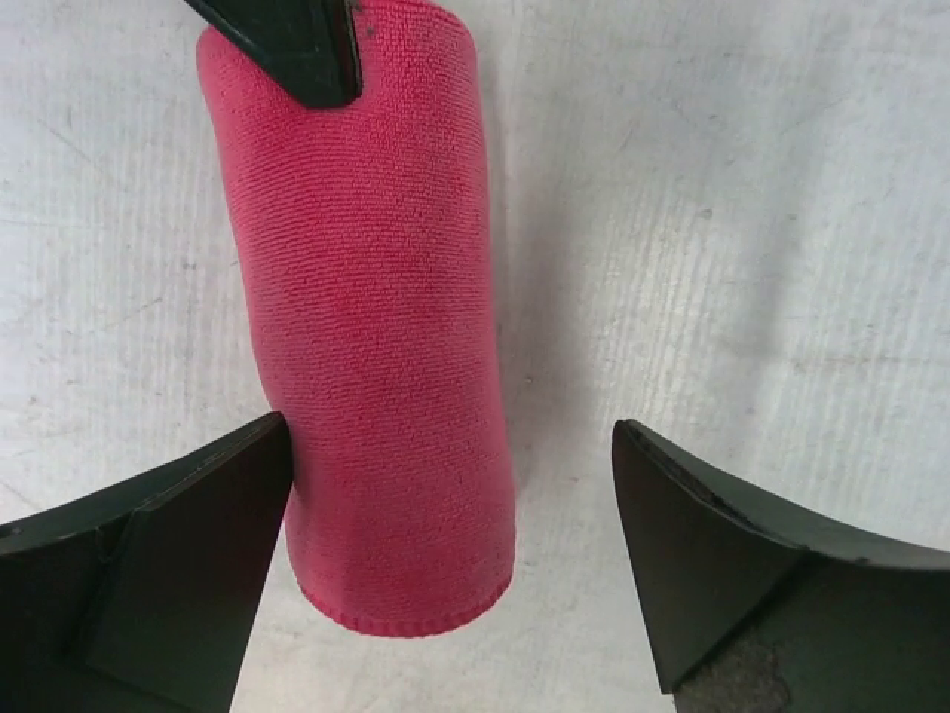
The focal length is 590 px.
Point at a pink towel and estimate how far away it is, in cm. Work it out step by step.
Pixel: (358, 204)
Opposite edges: (346, 108), (444, 629)
Size in the image = sqrt((444 - 346)^2 + (629 - 108)^2) = 530 px
Actual size ≈ 12.6 cm
Depth = focal length * actual size / size in the image = 590 * 12.6 / 530 = 14.0 cm
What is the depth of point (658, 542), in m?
0.112
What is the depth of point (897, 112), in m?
0.174
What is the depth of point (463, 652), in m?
0.225
